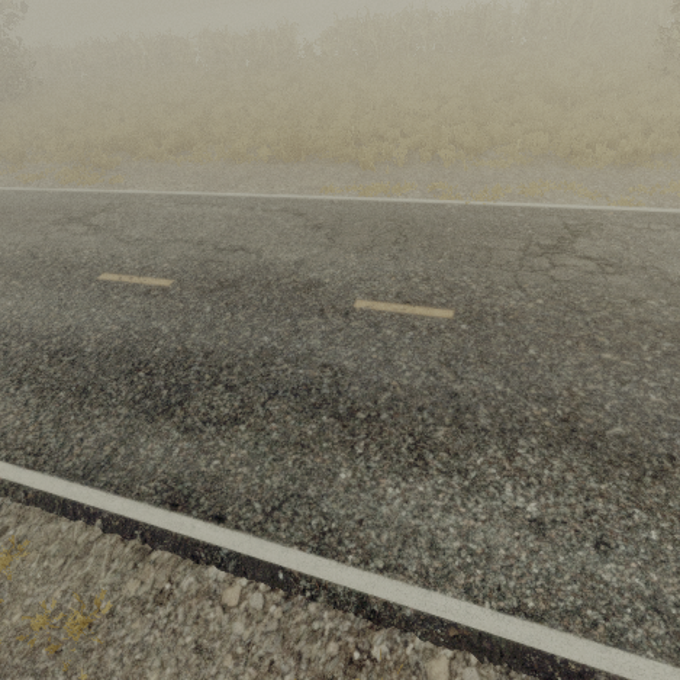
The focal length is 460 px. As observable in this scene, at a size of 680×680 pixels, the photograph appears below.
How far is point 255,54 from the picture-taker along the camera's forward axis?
21.1 m

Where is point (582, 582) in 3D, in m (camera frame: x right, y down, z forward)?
(2.08, 2.06, 3.97)

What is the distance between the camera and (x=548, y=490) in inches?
179

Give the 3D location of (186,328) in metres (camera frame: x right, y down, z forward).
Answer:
(-2.35, -0.21, 7.37)

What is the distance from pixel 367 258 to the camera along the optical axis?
7.96 m

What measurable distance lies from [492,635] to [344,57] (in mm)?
21878

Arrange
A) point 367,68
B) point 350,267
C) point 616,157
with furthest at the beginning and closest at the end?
point 367,68, point 616,157, point 350,267

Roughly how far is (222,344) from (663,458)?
563 cm

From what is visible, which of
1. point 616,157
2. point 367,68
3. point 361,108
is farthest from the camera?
point 367,68

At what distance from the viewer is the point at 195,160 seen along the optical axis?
13.6 metres

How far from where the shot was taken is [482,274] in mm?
7105

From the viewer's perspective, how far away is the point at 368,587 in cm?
431

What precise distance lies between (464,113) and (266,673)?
44.0ft

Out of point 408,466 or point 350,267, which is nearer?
point 408,466

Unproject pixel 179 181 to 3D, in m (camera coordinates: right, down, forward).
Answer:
(-4.33, -4.34, 12.70)

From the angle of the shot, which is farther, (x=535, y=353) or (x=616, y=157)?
(x=616, y=157)

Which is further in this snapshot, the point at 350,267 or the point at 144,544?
the point at 350,267

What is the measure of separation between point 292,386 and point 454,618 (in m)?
3.16

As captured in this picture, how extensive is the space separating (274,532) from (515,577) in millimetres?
2307

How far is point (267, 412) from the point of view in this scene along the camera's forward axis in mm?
5902

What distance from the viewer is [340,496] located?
4951 millimetres

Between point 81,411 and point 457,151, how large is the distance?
391 inches

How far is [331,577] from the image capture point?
4.45 meters
